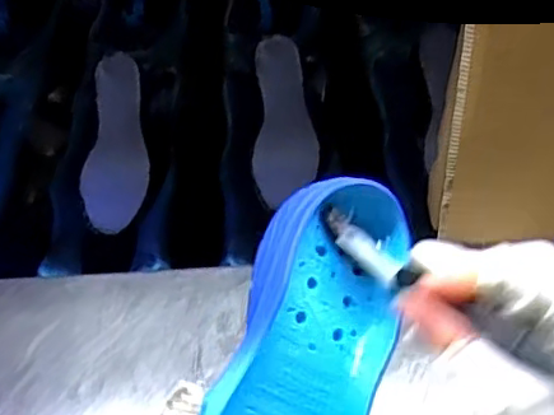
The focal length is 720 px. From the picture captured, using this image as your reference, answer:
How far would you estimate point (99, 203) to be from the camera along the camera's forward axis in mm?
809

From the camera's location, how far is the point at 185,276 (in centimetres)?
69.2

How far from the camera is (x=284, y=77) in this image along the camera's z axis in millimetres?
863

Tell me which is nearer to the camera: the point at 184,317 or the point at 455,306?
the point at 455,306

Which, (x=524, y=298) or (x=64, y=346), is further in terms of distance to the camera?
(x=64, y=346)

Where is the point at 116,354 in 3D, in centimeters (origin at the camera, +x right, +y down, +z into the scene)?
(-14.0, 12.9, 63.0)

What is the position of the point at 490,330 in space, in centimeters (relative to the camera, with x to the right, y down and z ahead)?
(8.8, 5.0, 29.7)

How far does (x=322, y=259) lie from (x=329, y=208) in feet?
0.089

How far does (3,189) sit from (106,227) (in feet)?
0.525

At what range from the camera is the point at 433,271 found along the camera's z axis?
1.059 feet

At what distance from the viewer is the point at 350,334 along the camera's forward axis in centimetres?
36.7

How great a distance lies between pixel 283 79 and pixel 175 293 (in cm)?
31.6

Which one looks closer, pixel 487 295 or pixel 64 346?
pixel 487 295

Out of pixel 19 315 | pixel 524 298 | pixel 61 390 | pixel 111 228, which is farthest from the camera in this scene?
pixel 111 228

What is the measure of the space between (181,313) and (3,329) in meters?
0.165

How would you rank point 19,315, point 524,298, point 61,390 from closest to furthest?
point 524,298 → point 61,390 → point 19,315

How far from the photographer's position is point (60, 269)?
0.778 metres

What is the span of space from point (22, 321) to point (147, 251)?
16.5 cm

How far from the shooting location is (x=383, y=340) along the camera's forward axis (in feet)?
1.180

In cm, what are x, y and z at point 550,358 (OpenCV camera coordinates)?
(10.4, 5.8, 27.7)

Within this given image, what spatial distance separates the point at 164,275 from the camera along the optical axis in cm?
69.9

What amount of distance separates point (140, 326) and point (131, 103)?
0.314 m

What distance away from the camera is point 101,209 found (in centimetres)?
80.8
